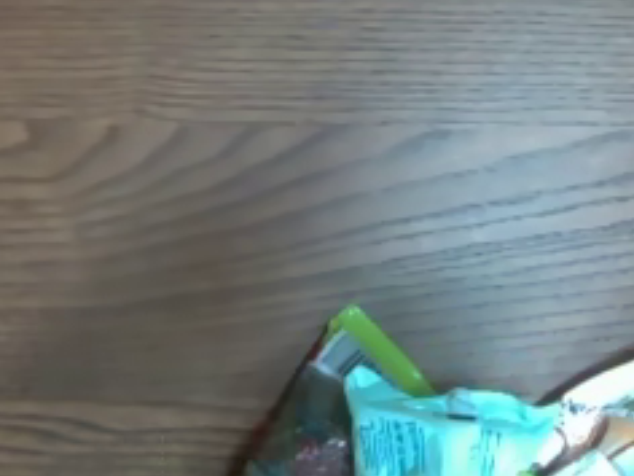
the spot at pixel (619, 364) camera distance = 15.0 inches
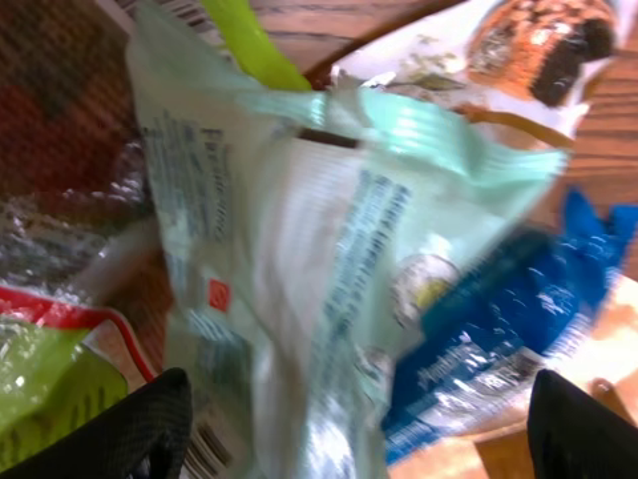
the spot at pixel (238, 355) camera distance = 3.7 inches
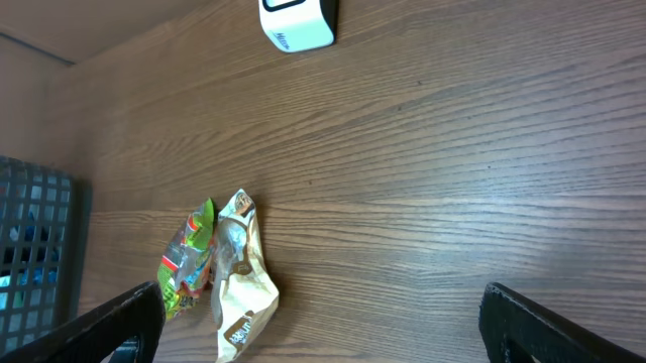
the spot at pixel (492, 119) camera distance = 12.8 inches
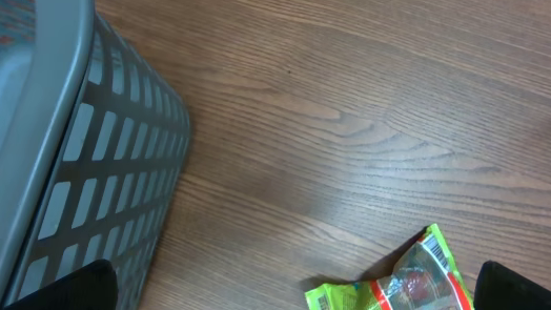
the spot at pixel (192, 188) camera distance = 15.5 inches
